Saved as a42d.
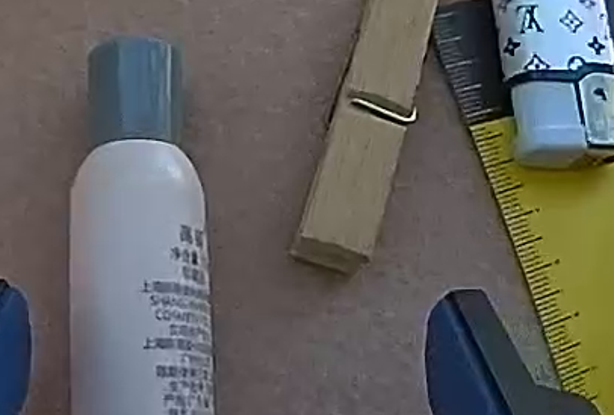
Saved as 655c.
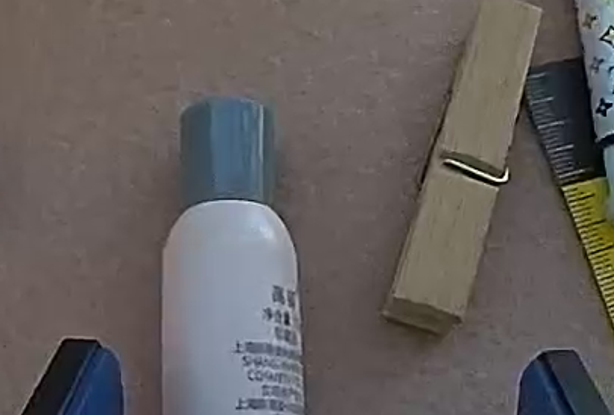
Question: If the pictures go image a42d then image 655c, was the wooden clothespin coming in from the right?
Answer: no

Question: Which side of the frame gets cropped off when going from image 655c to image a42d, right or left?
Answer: left

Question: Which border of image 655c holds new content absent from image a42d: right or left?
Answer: left

